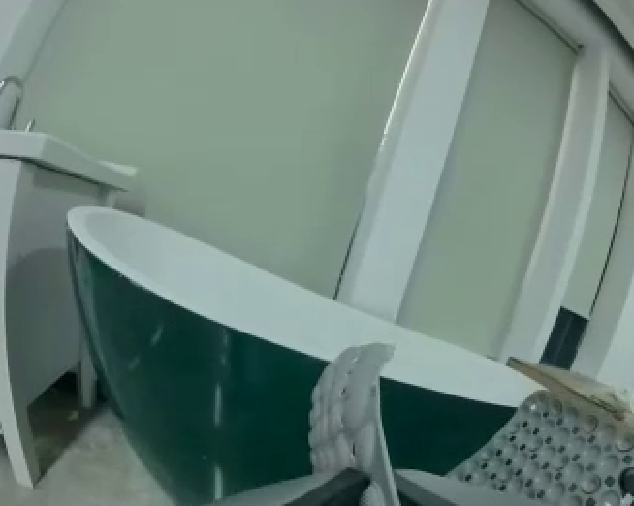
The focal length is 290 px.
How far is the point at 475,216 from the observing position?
1301 millimetres

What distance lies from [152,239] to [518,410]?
0.84 metres

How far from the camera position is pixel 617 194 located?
1.52 meters

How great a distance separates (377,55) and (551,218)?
3.982 ft

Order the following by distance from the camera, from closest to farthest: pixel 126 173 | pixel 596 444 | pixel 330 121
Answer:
pixel 596 444 < pixel 126 173 < pixel 330 121

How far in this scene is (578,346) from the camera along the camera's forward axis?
4.992ft

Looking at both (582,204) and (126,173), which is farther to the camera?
(582,204)

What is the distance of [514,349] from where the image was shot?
1.29 metres

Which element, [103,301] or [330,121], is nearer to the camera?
[103,301]

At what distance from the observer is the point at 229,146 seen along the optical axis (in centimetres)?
113.5

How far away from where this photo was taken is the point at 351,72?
3.915 ft

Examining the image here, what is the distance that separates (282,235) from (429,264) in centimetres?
66.3

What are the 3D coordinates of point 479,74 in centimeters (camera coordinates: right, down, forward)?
(76.8, -93.9, 127.9)

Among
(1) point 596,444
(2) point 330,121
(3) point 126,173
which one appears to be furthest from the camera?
(2) point 330,121

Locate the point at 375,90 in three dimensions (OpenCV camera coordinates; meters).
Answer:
(0.228, -0.708, 1.211)

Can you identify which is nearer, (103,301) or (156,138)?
(103,301)

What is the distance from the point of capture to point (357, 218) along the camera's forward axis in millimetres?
1228

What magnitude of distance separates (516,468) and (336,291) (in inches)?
39.72

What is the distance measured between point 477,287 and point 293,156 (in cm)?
105.3

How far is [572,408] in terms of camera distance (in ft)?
0.76

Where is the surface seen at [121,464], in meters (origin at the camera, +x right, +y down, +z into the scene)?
(-0.609, 0.578, 0.655)

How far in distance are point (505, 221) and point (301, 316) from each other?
1.15 m

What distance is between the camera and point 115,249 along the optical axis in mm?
564
